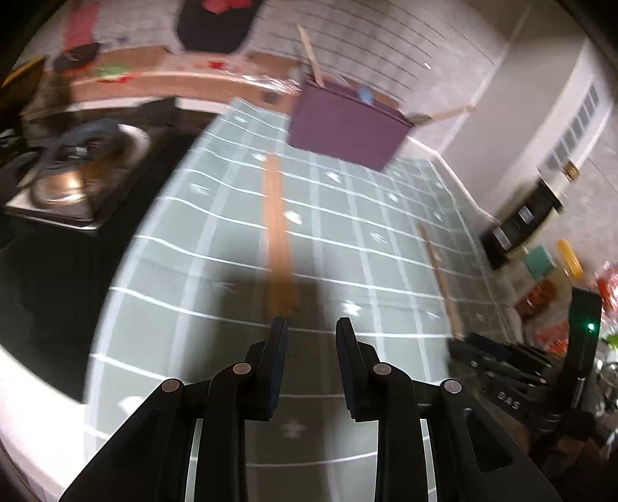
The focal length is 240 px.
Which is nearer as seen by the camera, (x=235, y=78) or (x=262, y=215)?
(x=262, y=215)

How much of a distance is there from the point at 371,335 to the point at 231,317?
111mm

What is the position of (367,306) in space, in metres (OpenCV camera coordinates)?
(0.050, 0.040, 0.200)

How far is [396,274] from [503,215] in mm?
331

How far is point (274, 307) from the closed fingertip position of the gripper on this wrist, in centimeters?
4.7

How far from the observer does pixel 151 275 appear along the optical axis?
0.141 metres

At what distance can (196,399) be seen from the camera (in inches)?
2.52

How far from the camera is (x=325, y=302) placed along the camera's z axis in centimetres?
18.8

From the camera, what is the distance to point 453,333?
0.712 ft

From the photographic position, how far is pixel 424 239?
30.4cm

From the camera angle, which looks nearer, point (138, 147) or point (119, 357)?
point (119, 357)

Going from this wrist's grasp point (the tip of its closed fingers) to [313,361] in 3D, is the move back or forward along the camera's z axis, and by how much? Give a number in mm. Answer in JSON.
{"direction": "forward", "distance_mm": 26}

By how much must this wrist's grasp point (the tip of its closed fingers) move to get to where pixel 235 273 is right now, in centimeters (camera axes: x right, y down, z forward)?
(-5.7, -2.6, 4.5)

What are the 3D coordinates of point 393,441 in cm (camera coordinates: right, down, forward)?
(2.2, 4.7, 4.5)

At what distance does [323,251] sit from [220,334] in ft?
0.396

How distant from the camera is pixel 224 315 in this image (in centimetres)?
15.3

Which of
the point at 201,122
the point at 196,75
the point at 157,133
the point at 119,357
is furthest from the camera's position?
the point at 196,75

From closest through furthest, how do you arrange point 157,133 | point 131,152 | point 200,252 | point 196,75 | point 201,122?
point 200,252
point 131,152
point 157,133
point 201,122
point 196,75

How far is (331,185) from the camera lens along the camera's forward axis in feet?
0.967

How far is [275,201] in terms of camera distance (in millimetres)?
239

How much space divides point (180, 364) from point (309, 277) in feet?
0.402

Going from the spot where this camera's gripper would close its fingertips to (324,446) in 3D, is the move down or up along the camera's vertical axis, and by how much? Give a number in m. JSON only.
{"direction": "down", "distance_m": 0.085}

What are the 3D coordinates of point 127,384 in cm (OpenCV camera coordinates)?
(-10.8, 7.3, 9.5)

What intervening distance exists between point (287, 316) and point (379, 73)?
0.456 meters

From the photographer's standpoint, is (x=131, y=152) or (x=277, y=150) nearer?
(x=131, y=152)

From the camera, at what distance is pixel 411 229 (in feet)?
1.003

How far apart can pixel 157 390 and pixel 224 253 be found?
13.3cm
